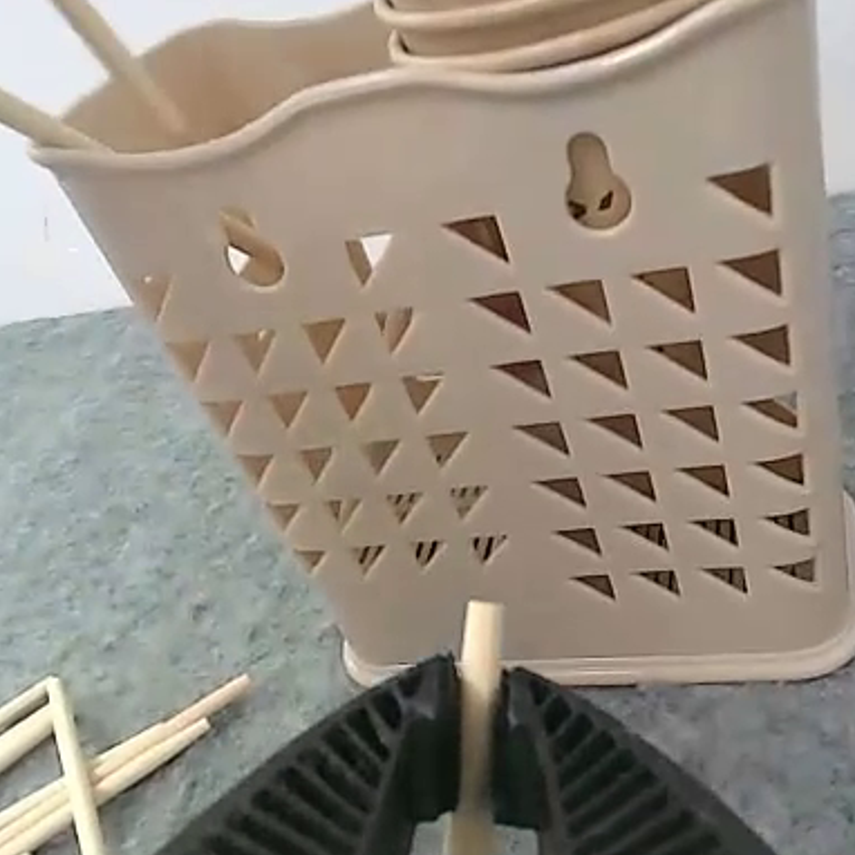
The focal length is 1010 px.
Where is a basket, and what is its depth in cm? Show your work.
Location: (547, 406)
Endpoints: (178, 365), (826, 316)
Apparent span = √((826 - 178)² + (365 - 316)²) = 650 px
Actual span ≈ 13.2 cm
Distance from the camera = focal length · actual span / apparent span = 1010 · 13.2 / 650 = 20.5 cm
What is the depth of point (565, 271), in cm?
18.4
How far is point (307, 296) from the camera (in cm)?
19.7
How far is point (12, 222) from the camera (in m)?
0.560
